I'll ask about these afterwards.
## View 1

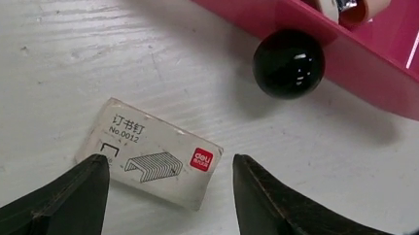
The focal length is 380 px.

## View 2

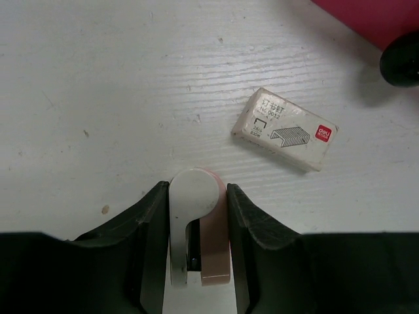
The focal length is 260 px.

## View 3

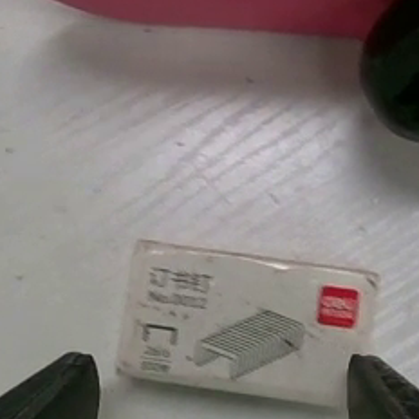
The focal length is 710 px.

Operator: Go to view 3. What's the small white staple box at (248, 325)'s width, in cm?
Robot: 3.2 cm.
